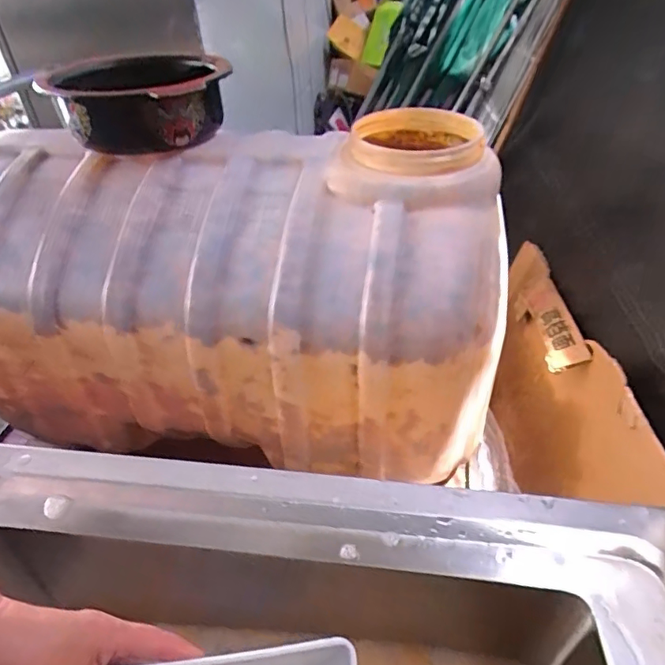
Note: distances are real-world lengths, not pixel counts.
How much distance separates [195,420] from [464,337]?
0.538 metres

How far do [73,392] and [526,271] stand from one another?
1.190 metres

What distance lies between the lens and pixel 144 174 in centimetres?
93.4

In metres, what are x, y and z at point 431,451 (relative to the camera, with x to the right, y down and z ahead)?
(0.181, 0.217, 0.922)

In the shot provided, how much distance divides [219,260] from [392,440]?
0.438 m

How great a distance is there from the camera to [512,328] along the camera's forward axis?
1.349m

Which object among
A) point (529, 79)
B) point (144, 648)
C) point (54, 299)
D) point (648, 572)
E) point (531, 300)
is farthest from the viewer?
point (529, 79)

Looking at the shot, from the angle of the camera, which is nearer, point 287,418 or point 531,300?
point 287,418

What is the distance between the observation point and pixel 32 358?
96.7 cm

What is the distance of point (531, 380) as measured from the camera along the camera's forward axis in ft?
3.958

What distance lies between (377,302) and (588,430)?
500 mm

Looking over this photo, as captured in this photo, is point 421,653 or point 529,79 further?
point 529,79

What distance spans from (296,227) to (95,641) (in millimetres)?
651

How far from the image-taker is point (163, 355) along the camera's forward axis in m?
0.893

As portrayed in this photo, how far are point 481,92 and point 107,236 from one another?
5.734 ft

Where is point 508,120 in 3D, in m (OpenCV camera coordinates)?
(0.762, -0.919, 2.189)

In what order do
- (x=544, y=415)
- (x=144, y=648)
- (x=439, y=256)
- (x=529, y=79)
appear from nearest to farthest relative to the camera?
(x=144, y=648), (x=439, y=256), (x=544, y=415), (x=529, y=79)

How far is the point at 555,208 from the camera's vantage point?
1.438 meters

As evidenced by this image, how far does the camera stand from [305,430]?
36.60 inches

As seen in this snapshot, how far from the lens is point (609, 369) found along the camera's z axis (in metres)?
0.881

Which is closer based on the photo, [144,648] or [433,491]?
[144,648]

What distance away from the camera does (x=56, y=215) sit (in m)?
0.967

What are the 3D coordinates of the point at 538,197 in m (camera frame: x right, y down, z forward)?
(0.640, -0.419, 1.573)
